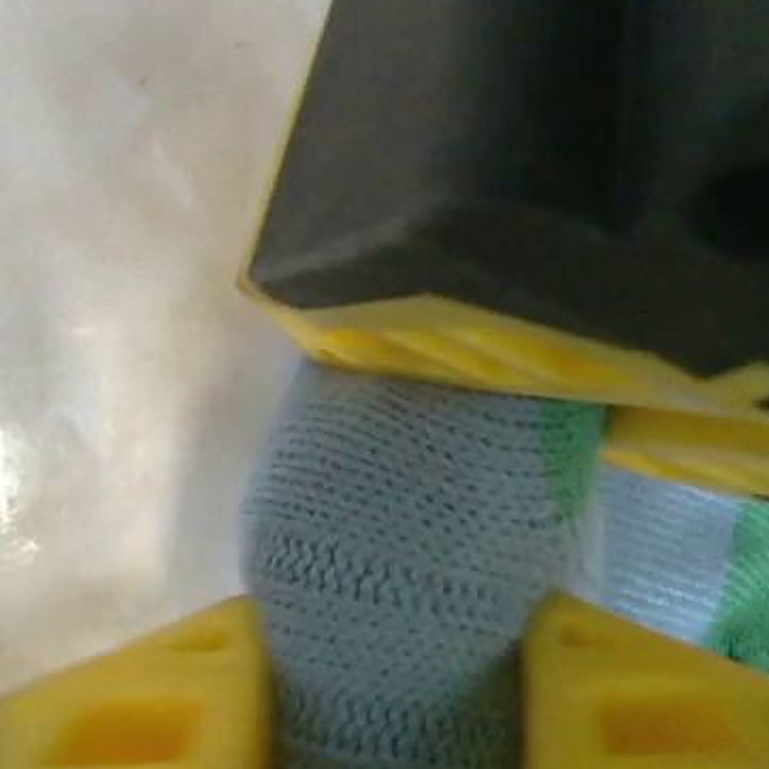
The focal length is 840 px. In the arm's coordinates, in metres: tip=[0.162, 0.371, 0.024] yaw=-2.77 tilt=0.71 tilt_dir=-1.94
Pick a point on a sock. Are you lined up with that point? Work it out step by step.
Sock: at (410, 508)
Spot straight below the gripper: (307, 600)
Offset right in the image: about -0.010 m (as if seen from straight overhead; perspective puts the point's pixel right of the landing spot)
Offset up in the image: about 0.019 m
Image right, in the arm's axes = (cos(yaw), sin(yaw)) = (cos(-2.77), sin(-2.77)) = (-0.932, -0.363)
Image up, in the arm's axes = (-sin(yaw), cos(yaw)) = (0.363, -0.932)
Move = offset right * image right + offset up * image up = -0.010 * (-0.932, -0.363) + 0.019 * (0.363, -0.932) = (0.016, -0.014) m
New position = tip + move = (0.162, 0.371) + (0.016, -0.014) = (0.178, 0.357) m
Distance to move = sqrt(0.016^2 + (-0.014)^2) = 0.021 m
Lined up (within 0.02 m)? 0.021 >= 0.02, so no
